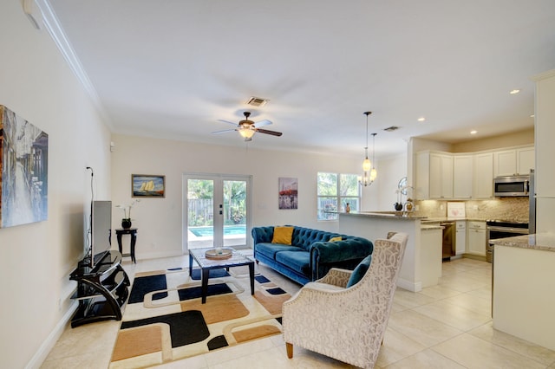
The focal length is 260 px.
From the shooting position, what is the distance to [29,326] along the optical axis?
191 centimetres

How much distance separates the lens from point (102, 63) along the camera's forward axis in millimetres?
2779

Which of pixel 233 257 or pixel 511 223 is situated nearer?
pixel 233 257

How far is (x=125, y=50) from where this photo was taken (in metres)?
2.53

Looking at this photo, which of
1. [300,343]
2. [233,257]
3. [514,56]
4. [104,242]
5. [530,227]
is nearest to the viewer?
[300,343]

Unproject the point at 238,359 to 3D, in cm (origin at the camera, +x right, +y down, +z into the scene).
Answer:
(-33, 146, 214)

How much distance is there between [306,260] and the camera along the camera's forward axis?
12.2 feet

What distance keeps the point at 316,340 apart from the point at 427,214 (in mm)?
5363

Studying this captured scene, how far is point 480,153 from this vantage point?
589 cm

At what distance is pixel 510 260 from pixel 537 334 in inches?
26.6

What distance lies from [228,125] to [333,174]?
13.7 ft

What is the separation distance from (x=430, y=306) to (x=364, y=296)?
2.02 metres

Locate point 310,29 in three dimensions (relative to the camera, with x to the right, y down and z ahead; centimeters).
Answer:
(28, -132, 220)

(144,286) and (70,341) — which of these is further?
(144,286)

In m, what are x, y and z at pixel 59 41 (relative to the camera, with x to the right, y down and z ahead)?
(-1.96, -1.29, 2.31)

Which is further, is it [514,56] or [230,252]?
[230,252]

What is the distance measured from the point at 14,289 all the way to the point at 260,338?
1.92 meters

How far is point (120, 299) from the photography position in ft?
10.7

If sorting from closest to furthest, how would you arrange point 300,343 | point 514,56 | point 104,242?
point 300,343, point 514,56, point 104,242

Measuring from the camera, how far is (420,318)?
290cm

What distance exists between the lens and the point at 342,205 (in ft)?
27.5

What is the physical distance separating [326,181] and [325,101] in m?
4.46

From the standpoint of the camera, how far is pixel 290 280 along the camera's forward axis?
167 inches
